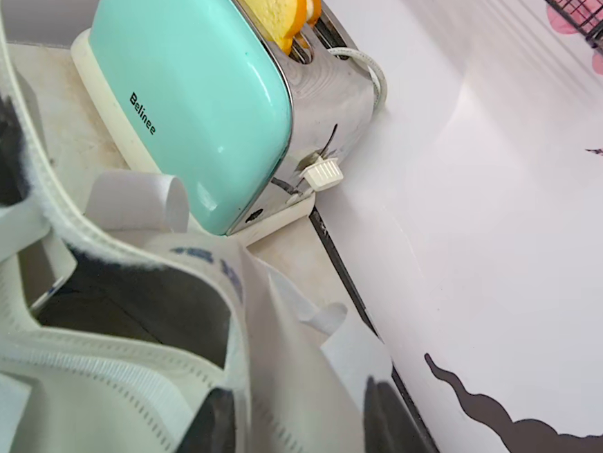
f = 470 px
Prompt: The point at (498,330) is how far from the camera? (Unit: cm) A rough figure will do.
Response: 47 centimetres

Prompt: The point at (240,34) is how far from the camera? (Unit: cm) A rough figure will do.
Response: 34 centimetres

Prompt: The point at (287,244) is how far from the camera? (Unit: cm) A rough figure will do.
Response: 53 centimetres

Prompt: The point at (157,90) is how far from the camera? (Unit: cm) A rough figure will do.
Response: 40 centimetres

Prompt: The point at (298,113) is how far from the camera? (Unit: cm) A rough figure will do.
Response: 35 centimetres

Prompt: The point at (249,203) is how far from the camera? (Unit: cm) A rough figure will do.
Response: 40 centimetres

